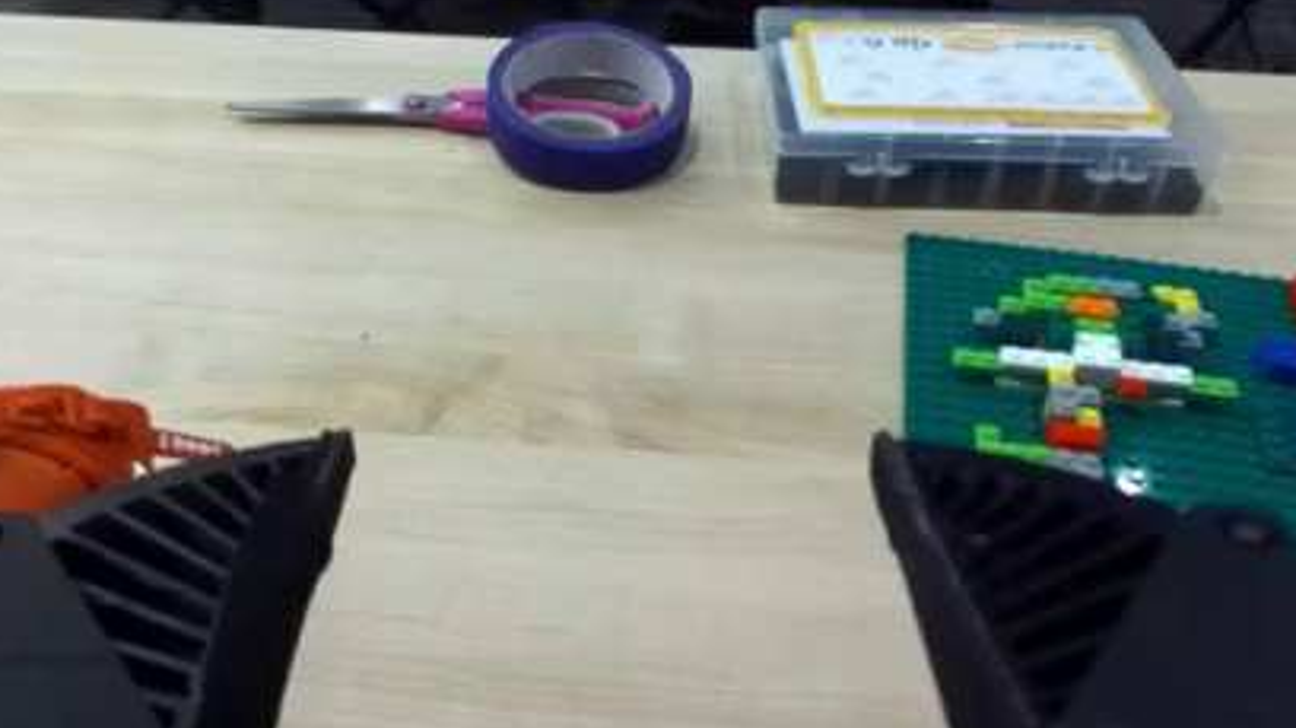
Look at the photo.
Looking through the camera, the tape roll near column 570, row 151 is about 51.4cm away.
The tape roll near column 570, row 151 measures 9.4cm across.
